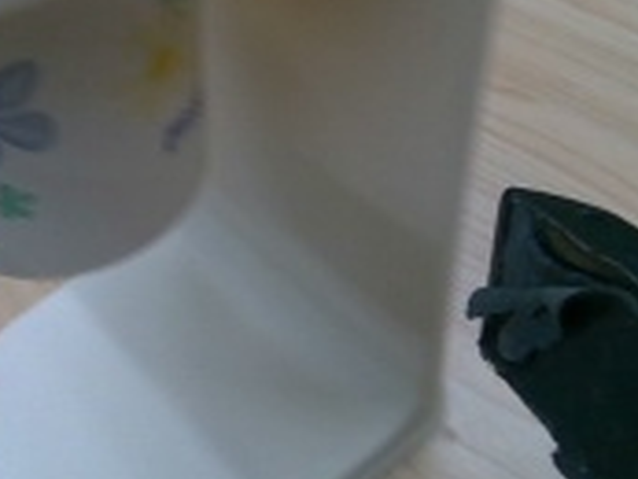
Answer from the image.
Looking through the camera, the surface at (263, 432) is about 21.4 centimeters away.
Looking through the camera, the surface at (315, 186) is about 19.5 centimeters away.
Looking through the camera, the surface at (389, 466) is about 21.9 centimeters away.
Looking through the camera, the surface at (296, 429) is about 21.4 centimeters away.
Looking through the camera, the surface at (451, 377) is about 23.9 centimeters away.
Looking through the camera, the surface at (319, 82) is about 17.4 centimeters away.
